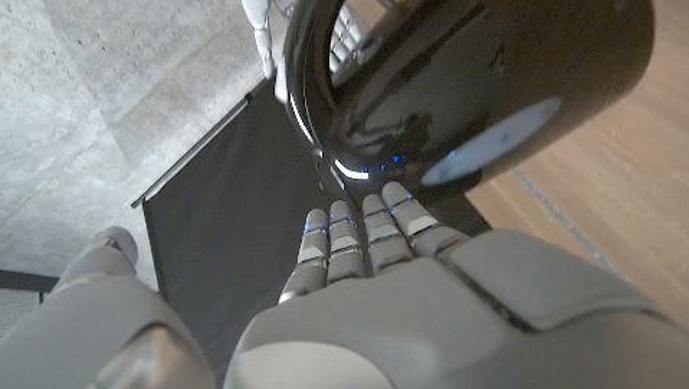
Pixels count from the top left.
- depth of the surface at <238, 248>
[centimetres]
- Depth: 89.6 cm.
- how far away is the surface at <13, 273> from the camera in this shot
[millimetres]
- Looks like 1123 mm.
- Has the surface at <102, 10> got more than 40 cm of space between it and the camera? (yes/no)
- yes
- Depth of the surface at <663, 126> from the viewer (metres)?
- It's 0.256 m away.
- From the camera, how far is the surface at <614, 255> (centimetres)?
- About 40.1 cm from the camera.
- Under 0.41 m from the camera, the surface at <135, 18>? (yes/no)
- no
